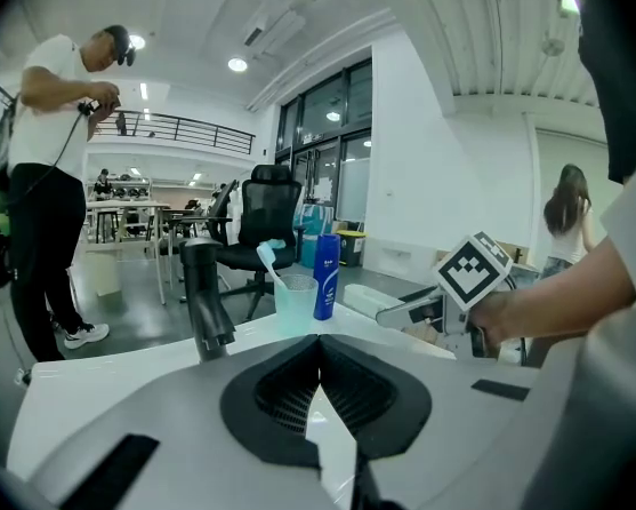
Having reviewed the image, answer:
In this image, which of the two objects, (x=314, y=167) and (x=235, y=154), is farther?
(x=235, y=154)

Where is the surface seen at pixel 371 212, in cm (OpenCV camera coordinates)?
(83.7, -66.7, 258.2)

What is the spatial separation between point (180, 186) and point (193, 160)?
1.499m

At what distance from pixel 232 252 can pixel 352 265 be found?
74.35 inches

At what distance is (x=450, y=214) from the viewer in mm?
1846

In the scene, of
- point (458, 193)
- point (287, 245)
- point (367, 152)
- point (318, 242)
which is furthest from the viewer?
point (367, 152)

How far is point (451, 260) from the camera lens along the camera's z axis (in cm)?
17.0

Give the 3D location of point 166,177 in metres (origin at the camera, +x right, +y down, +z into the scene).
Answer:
(-4.749, -2.403, 4.062)

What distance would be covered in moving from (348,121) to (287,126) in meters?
2.255

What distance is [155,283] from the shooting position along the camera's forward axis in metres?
1.318

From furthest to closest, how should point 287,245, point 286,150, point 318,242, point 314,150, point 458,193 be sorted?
point 286,150 → point 314,150 → point 458,193 → point 287,245 → point 318,242

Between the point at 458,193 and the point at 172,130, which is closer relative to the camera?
the point at 458,193

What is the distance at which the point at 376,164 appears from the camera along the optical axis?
244.4 cm

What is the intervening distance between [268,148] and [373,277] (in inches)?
180.46

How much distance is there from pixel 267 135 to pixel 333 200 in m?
3.167

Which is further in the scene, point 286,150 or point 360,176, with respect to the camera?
point 286,150

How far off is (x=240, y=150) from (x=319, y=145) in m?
2.862

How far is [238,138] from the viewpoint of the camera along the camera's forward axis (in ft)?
14.770

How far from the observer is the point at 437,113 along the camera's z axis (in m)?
1.686

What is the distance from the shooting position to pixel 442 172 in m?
1.834

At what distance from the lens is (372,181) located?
2.515 metres

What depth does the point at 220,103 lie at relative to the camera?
12.111ft

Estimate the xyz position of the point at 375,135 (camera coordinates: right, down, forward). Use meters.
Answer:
(0.928, -1.928, 2.382)
